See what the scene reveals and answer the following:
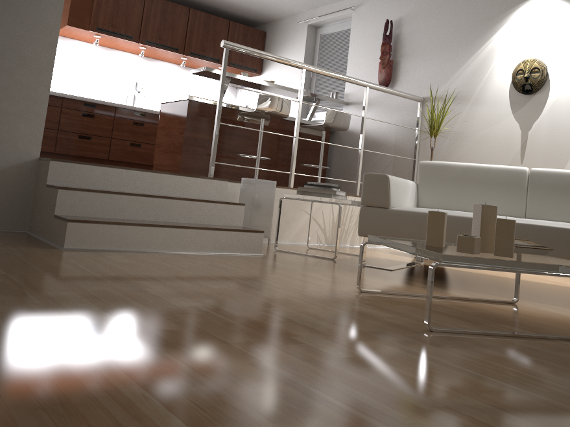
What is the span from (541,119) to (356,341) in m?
3.64

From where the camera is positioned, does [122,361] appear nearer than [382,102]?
Yes

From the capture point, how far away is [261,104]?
5222mm

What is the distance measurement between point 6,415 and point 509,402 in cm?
98

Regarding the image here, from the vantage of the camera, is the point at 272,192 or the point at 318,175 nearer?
the point at 272,192

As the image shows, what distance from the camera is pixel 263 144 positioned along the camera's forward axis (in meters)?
5.99

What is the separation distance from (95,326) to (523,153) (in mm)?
4099

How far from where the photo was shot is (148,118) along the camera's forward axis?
696 cm

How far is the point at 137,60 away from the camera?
743 cm

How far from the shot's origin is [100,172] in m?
3.45

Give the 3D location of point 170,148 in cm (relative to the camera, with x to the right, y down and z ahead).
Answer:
(-115, -65, 564)

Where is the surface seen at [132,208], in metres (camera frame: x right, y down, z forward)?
(-0.89, -0.03, 3.34)

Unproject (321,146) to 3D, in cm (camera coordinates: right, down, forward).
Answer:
(38, -71, 594)

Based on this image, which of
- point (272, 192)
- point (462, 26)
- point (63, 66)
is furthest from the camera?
point (63, 66)

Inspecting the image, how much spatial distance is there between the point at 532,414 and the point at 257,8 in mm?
6838

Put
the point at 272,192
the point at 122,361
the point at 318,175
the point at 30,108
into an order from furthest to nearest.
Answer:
the point at 318,175 > the point at 272,192 > the point at 30,108 > the point at 122,361

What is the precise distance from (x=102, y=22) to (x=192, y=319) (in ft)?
18.8

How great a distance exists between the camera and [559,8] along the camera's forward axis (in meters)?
4.47

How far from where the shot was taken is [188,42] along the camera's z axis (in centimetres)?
716

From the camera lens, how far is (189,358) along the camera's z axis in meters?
1.34

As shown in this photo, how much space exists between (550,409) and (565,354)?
23.8 inches

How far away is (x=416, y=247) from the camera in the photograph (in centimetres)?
211

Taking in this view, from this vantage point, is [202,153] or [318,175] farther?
[318,175]
